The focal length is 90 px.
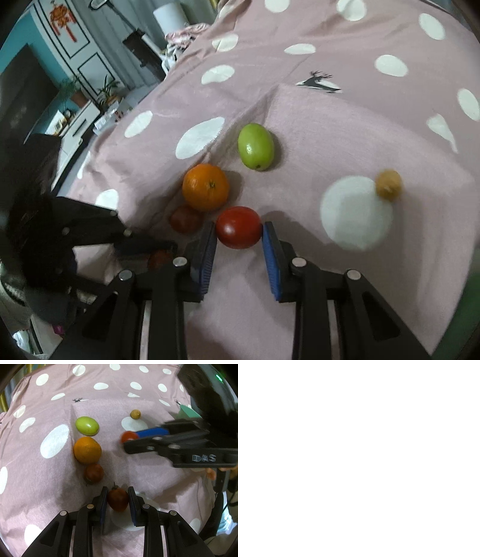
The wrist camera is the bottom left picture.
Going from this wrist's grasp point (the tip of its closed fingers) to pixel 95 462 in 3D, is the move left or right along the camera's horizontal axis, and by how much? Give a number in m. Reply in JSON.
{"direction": "left", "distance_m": 0.034}

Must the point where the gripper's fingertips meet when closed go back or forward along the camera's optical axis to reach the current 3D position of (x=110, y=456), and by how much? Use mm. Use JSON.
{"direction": "forward", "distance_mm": 28}

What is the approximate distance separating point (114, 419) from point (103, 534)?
0.228 meters

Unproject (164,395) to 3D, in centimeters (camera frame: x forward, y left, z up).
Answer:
(39.5, -29.3, 44.4)

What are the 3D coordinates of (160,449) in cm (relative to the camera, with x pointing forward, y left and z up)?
(8.0, -4.1, 1.5)

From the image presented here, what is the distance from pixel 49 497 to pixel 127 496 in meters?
0.103

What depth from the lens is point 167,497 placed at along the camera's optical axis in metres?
0.118

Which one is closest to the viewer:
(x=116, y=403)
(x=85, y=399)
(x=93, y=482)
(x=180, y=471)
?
(x=93, y=482)

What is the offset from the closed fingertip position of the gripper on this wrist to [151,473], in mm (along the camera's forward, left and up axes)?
(26, -60, 20)

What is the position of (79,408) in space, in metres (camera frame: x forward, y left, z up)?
(0.179, 0.097, 0.141)

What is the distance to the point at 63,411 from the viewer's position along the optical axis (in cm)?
16.8

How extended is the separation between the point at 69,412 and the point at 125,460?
16.5cm

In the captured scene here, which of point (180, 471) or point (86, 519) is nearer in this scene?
point (86, 519)

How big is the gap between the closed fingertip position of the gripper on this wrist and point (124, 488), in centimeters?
1.2

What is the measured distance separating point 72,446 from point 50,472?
5.2 cm

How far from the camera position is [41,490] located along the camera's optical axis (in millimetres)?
97

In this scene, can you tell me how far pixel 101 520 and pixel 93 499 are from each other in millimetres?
29

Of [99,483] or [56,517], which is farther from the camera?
[99,483]

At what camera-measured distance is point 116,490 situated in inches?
4.31

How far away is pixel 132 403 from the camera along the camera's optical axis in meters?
0.228

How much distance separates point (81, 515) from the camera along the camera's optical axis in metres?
0.063

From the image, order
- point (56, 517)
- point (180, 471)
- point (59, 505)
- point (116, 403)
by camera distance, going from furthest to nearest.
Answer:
point (116, 403)
point (180, 471)
point (59, 505)
point (56, 517)

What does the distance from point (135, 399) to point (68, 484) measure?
0.299 meters

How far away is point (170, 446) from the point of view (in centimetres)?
6.4

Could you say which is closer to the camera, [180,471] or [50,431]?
[50,431]

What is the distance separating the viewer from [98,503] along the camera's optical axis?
8.5cm

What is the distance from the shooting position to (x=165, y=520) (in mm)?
62
